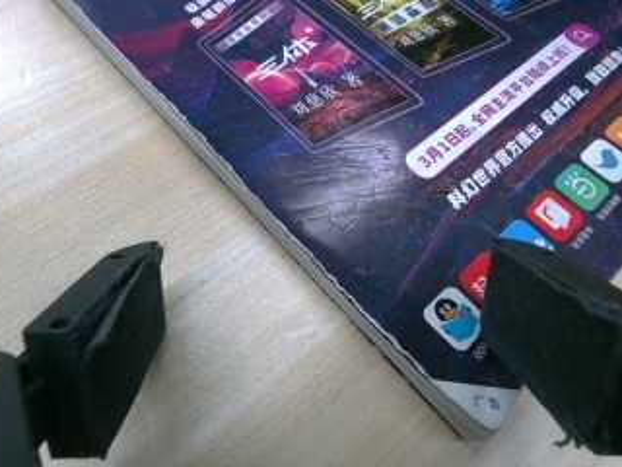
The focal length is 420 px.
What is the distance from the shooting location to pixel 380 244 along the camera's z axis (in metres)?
0.109

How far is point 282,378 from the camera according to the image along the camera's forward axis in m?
0.100

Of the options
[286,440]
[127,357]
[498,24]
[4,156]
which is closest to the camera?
[127,357]

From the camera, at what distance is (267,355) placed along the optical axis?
10.2 centimetres

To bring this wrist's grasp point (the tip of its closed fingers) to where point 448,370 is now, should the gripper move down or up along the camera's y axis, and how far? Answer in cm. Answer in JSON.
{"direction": "down", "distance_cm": 2.3}

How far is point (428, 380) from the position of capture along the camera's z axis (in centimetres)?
9.3

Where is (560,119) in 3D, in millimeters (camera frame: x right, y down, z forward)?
(78, -36, 136)

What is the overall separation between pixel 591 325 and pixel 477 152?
73mm

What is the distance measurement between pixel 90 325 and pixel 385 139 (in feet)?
0.309

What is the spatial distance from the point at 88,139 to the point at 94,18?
0.139ft

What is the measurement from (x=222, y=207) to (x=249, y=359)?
0.139ft

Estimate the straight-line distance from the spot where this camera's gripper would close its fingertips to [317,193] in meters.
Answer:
0.018

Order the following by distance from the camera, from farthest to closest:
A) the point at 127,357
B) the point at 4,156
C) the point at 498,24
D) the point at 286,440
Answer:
the point at 498,24, the point at 4,156, the point at 286,440, the point at 127,357

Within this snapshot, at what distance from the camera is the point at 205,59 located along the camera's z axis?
0.131 metres

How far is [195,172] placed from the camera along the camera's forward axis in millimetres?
122

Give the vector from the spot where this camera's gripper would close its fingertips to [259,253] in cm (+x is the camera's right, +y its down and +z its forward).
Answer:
(-1.8, -0.2, -0.1)

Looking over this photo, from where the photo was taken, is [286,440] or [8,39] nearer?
[286,440]

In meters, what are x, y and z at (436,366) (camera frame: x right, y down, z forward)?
(0.028, 0.030, 0.095)

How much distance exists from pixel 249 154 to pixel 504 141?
0.077 m

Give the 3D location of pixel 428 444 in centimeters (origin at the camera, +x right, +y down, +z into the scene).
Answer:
(2.7, 4.8, 9.7)

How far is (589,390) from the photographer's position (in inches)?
2.56

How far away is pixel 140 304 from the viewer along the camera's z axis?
2.98 inches

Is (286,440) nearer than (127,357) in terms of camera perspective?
No

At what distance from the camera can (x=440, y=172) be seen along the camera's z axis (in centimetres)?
12.2

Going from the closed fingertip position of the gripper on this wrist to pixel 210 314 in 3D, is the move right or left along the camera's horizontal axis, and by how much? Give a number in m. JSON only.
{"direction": "left", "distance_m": 0.029}

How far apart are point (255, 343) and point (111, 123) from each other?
0.080 meters

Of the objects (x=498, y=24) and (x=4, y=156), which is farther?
(x=498, y=24)
